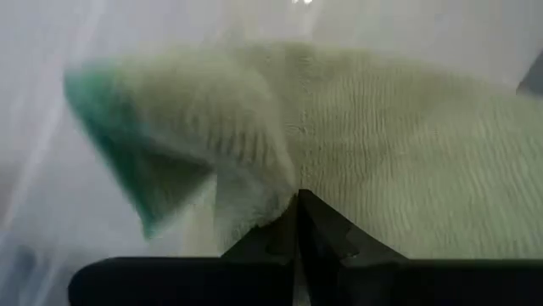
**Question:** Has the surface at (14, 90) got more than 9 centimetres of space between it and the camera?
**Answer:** Yes

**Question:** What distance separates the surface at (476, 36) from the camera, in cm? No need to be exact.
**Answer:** 21

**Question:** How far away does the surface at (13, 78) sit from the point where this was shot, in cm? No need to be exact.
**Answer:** 20

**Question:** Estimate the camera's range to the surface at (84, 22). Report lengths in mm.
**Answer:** 193

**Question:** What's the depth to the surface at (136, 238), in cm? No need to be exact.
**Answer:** 23

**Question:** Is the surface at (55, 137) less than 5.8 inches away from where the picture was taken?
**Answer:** No

